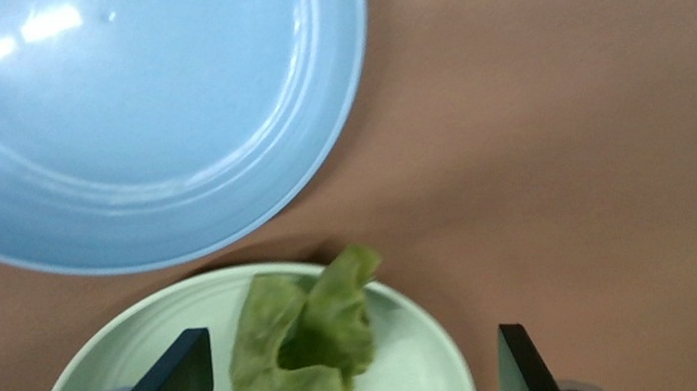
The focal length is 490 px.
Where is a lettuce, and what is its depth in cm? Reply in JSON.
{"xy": [303, 345], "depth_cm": 21.9}
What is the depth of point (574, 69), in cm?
23.4
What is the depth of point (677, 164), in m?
0.255
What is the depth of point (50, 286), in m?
0.216
